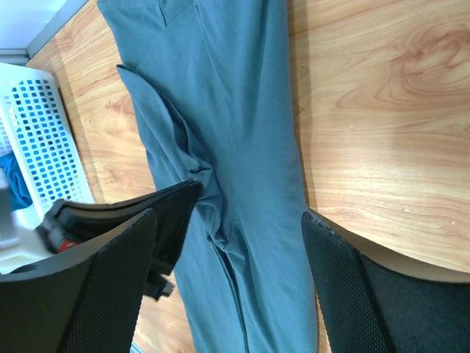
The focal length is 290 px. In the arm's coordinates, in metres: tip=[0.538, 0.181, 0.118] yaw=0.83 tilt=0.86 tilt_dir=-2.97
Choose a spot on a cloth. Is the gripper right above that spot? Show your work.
Cloth: pixel (203, 70)
Where the gripper would land: (317, 167)
Gap right in the picture: about -0.110 m
Gap up in the picture: about 0.067 m
Picture right, in the arm's axes = (cos(yaw), sin(yaw)) = (cos(0.83), sin(0.83)) = (0.675, 0.738)
Picture up, in the arm's axes = (-sin(yaw), cos(yaw)) = (-0.738, 0.675)
Move = gap right * picture right + gap up * picture up = -0.110 * (0.675, 0.738) + 0.067 * (-0.738, 0.675) = (-0.124, -0.036) m
Goal = tip + move = (0.538, 0.181) + (-0.124, -0.036) = (0.414, 0.145) m
Distance to move = sqrt((-0.124)^2 + (-0.036)^2) = 0.129 m
Lined up (within 0.02 m)? 0.129 >= 0.02, so no
